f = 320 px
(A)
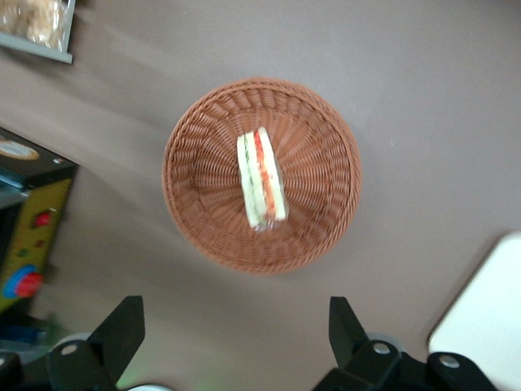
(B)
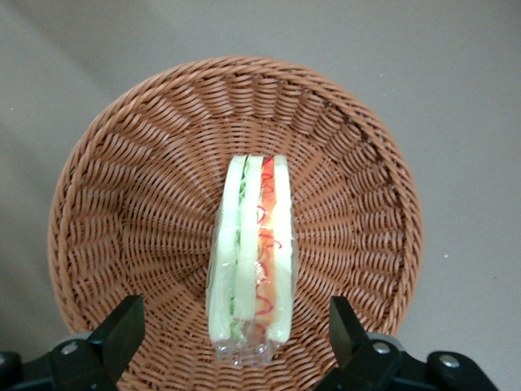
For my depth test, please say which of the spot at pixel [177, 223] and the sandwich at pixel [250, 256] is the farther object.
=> the spot at pixel [177, 223]
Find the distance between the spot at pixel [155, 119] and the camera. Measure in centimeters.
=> 25.4 centimeters
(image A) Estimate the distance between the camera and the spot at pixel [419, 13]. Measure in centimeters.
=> 44.5 centimeters
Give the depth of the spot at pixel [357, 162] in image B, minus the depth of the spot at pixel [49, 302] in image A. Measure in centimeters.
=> -32.6 centimeters
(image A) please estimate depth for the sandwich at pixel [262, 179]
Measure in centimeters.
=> 42.7 centimeters
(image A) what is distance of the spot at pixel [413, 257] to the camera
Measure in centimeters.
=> 54.2 centimeters
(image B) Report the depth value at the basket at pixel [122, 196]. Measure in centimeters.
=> 27.7 centimeters
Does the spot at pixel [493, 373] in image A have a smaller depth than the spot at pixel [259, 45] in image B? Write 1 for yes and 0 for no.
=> 0
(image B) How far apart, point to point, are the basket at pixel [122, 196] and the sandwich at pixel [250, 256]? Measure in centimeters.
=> 14.3 centimeters
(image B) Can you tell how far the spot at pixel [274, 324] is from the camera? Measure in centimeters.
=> 18.2 centimeters
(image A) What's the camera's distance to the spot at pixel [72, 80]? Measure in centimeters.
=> 49.1 centimeters
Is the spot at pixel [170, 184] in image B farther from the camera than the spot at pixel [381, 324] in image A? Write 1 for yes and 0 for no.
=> 0
